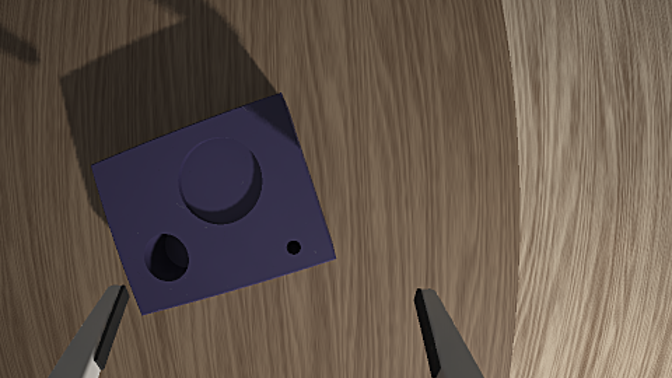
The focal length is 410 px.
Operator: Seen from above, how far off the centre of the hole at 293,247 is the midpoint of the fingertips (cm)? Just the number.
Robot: 1
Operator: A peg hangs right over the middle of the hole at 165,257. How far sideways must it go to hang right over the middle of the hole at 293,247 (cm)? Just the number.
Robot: 5
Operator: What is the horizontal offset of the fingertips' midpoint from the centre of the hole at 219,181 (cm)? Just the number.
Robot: 4
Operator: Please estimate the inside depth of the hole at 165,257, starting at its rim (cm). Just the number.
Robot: 2
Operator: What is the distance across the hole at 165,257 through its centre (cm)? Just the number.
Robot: 2
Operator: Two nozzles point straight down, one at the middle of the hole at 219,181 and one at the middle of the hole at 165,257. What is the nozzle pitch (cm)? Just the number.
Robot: 3
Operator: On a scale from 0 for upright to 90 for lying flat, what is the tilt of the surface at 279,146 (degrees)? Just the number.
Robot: 90
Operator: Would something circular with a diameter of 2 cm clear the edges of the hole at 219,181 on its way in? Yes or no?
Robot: Yes
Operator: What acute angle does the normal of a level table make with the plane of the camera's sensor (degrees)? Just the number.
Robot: 86
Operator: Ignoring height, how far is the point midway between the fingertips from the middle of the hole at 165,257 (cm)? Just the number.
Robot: 4
